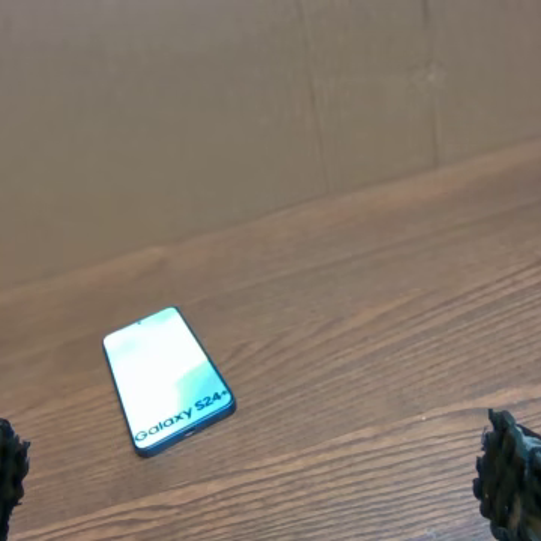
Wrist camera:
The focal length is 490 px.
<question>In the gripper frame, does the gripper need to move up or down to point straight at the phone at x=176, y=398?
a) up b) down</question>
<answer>b</answer>
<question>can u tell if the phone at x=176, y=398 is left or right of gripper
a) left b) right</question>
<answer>a</answer>
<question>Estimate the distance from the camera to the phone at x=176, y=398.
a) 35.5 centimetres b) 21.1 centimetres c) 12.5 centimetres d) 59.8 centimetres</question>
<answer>a</answer>
